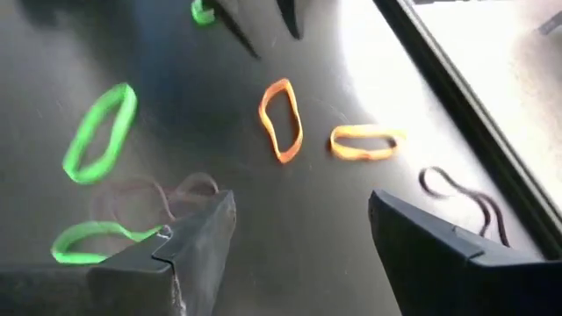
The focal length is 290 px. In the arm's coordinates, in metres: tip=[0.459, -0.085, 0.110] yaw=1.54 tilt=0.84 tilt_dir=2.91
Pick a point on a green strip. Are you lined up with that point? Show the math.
Green strip: at (119, 96)
Going straight down, the gripper lands at: (261, 250)
Gap right in the picture ≈ -0.117 m
Gap up in the picture ≈ 0.110 m
Picture right, in the arm's axes = (cos(yaw), sin(yaw)) = (cos(1.54), sin(1.54)) = (0.031, 1.000)
Picture up, in the arm's axes = (-sin(yaw), cos(yaw)) = (-1.000, 0.031)
Move = gap right * picture right + gap up * picture up = -0.117 * (0.031, 1.000) + 0.110 * (-1.000, 0.031) = (-0.114, -0.114) m
New position = tip + move = (0.459, -0.085) + (-0.114, -0.114) = (0.345, -0.199) m
Length of the move = sqrt((-0.114)^2 + (-0.114)^2) = 0.161 m
Lined up (within 0.02 m)? 0.161 >= 0.02, so no
